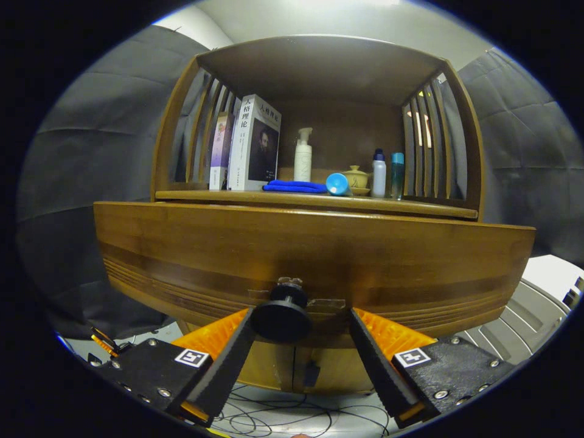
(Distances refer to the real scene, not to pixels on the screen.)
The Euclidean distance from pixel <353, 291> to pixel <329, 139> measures 56 centimetres.
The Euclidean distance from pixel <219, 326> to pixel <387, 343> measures 11 centimetres.
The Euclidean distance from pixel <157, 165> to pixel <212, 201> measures 15 centimetres.
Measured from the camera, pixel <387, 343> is 8 centimetres away.
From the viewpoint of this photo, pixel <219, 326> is 11 centimetres away.
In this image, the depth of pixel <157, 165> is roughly 28 centimetres.
